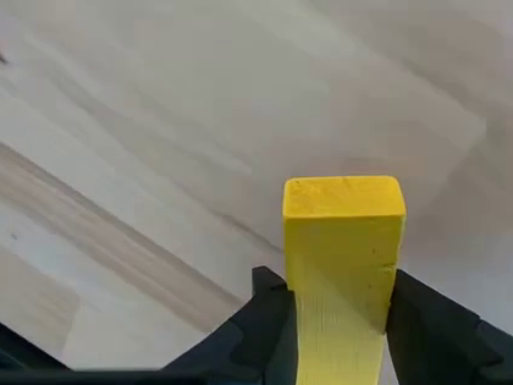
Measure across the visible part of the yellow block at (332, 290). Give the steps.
Physical span: about 2.2 cm
Opposite edges: (293, 290), (391, 290)
Span in the image = 391 - 293 = 98 px
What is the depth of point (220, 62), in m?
0.121
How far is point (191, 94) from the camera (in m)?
0.127
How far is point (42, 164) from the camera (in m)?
0.158
